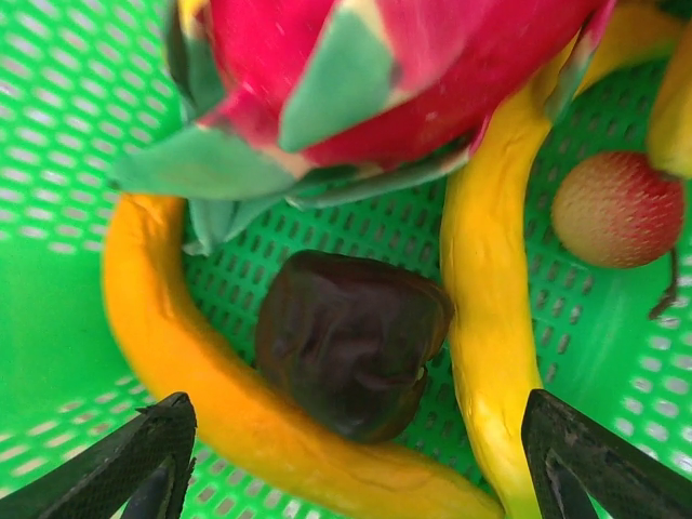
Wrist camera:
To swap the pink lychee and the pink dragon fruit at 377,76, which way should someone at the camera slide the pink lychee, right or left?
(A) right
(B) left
(B) left
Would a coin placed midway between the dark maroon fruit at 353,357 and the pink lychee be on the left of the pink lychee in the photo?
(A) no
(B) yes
(B) yes
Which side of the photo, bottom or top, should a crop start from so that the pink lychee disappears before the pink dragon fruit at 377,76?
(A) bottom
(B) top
(A) bottom
